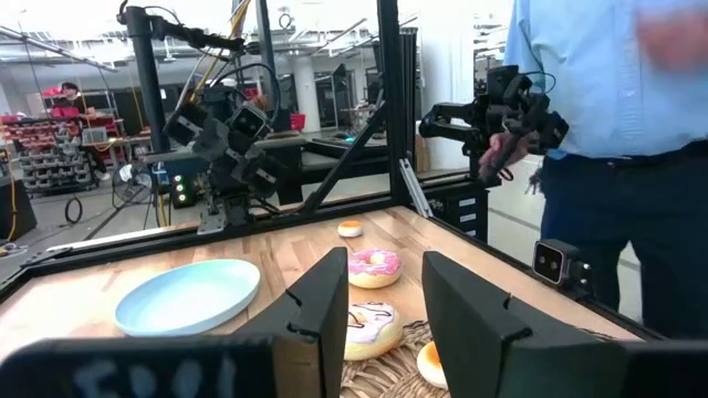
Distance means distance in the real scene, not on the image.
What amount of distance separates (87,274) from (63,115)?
4.416 metres

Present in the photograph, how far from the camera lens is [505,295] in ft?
0.250

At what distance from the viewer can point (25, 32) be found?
3500mm

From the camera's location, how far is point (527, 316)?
0.220 feet

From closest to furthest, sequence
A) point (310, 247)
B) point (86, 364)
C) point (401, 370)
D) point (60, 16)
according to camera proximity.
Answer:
point (86, 364) < point (401, 370) < point (310, 247) < point (60, 16)

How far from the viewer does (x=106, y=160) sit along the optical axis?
4.225m

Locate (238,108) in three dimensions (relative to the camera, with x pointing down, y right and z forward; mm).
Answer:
(-150, -189, 569)

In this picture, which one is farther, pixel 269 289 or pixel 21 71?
pixel 21 71

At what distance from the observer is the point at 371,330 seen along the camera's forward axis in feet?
1.139

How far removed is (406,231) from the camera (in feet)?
2.113

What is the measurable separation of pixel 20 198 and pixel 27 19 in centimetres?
175.3

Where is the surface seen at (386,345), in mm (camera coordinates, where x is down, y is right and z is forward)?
(134, 28, 336)

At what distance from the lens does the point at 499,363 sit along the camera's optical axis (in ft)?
0.201

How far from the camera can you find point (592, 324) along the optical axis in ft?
1.165

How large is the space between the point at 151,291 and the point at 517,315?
1.870 ft

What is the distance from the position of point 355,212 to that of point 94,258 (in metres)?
0.521

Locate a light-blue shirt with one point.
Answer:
(620, 101)
